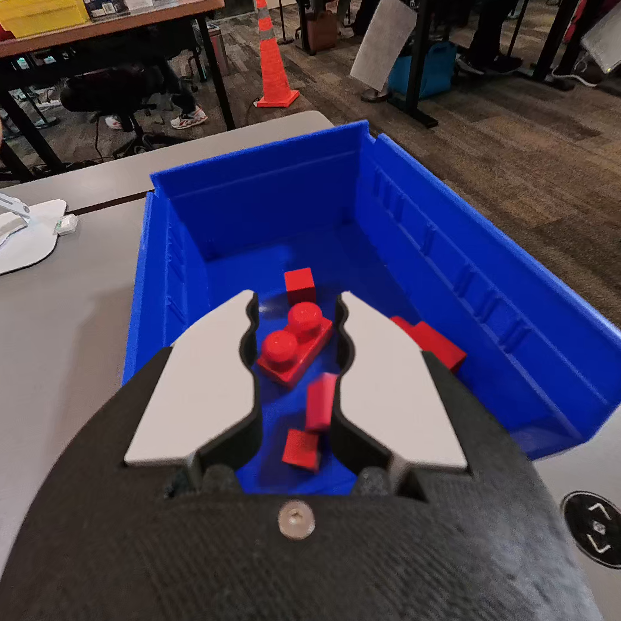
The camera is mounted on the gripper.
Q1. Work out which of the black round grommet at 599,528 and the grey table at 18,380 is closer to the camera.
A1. The black round grommet.

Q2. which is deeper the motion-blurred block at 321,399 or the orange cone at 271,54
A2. The orange cone.

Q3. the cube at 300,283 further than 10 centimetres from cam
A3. Yes.

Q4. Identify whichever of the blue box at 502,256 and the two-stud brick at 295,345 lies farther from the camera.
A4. The two-stud brick.

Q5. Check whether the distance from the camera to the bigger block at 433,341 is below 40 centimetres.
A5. Yes.

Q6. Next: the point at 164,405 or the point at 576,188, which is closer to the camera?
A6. The point at 164,405.

